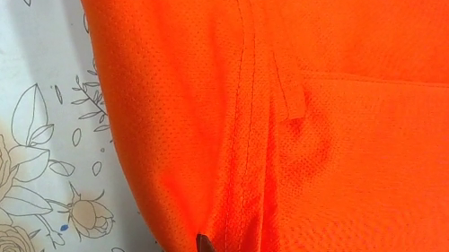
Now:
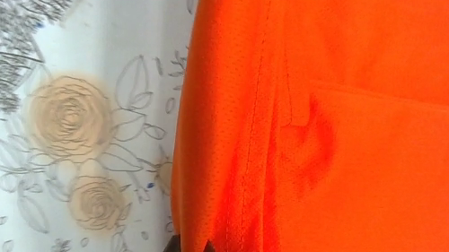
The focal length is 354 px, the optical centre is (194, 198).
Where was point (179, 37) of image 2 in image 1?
[77, 60]
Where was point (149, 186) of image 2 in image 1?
[62, 228]
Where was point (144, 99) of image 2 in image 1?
[45, 132]
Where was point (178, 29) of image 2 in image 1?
[75, 51]
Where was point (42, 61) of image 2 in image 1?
out of view
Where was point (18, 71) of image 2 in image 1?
out of view
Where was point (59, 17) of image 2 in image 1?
out of view
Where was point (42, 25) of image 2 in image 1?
out of view
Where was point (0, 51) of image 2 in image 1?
out of view
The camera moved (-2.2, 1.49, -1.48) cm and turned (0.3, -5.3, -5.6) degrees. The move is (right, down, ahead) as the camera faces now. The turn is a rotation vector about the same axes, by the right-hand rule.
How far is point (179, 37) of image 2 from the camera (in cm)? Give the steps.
Same point in image 1: (77, 60)
Lens distortion: small
Corrected for the turn = (77, 60) rotated by (-0.3, 5.3, 5.6) degrees = (126, 56)
Disparity in x = 126 - 179 = -53 px
Pixels from centre = 126 - 194 = -68 px
Depth = (focal length · move right - pixels from centre · move ahead) / disparity = (354 · (-2.2) - (-68) · (-1.48)) / (-53) = (-778.8 - 100.64) / (-53) = -879.44 / (-53) = 16.6 cm
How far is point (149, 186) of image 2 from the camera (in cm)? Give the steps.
Same point in image 1: (62, 228)
Lens distortion: small
Corrected for the turn = (62, 228) rotated by (-0.3, 5.3, 5.6) degrees = (96, 218)
Disparity in x = 96 - 149 = -53 px
Pixels from centre = 96 - 194 = -98 px
Depth = (focal length · move right - pixels from centre · move ahead) / disparity = (354 · (-2.2) - (-98) · (-1.48)) / (-53) = (-778.8 - 145.04) / (-53) = -923.84 / (-53) = 17.4 cm
